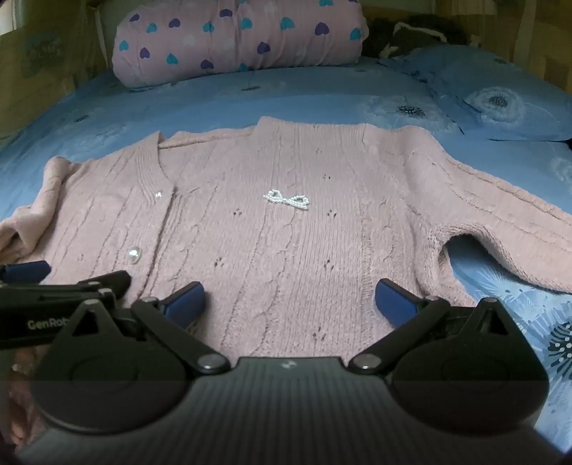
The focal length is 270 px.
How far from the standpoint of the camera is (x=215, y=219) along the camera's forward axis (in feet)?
0.649

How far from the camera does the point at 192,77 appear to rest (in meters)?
0.729

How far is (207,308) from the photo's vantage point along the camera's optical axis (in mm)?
138

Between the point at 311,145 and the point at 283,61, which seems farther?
the point at 283,61

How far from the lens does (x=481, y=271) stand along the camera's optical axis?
5.52 inches

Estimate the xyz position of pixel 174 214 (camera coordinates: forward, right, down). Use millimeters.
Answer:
(205, -96, -7)

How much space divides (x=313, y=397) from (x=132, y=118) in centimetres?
62.3

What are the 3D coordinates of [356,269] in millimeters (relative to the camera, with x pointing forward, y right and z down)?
(152, 39, 28)

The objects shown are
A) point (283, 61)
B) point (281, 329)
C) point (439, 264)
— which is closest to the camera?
point (281, 329)

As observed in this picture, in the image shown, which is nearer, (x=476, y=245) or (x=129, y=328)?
(x=129, y=328)

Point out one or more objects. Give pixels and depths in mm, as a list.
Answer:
- small beaded bow (286, 200): 212 mm
- blue pillow (501, 96): 314 mm

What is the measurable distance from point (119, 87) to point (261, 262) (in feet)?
4.043

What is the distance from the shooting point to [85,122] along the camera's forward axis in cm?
56.1

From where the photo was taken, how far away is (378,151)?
10.11 inches

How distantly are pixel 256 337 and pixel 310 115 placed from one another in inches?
12.35

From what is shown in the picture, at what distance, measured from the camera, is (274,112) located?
373 millimetres

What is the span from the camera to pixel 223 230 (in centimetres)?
18.8
